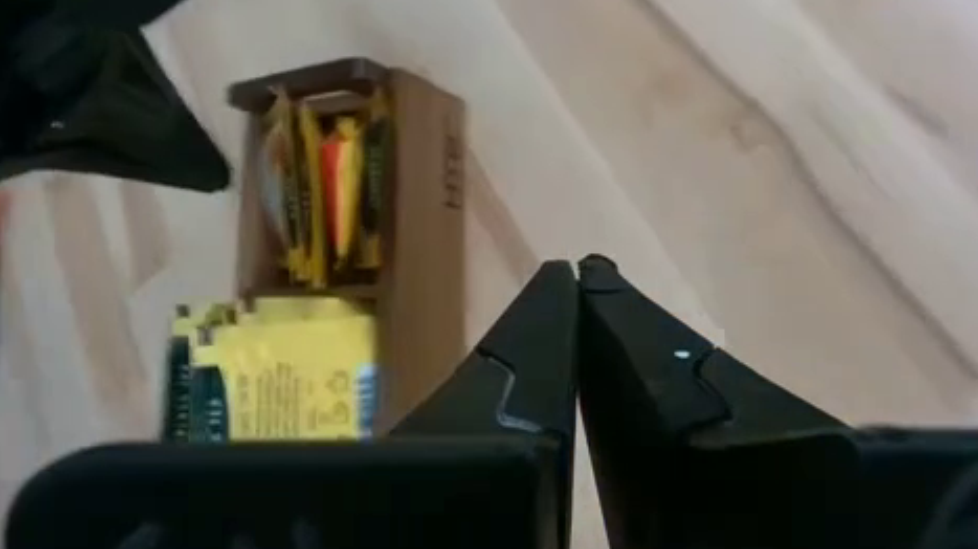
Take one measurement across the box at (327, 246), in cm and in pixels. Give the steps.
Actual size ≈ 9.0 cm
Edge pixels: (238, 247), (463, 245)
Size in the image = √((463 − 238)² + (247 − 245)²) = 225 px
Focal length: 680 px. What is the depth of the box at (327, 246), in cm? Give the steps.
Depth = focal length × actual size ÷ size in the image = 680 × 9.0 ÷ 225 = 27.2 cm
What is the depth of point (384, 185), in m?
0.244
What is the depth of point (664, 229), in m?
0.249
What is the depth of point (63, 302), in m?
0.400
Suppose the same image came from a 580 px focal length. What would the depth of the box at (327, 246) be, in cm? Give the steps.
Depth = focal length × actual size ÷ size in the image = 580 × 9.0 ÷ 225 = 23.2 cm
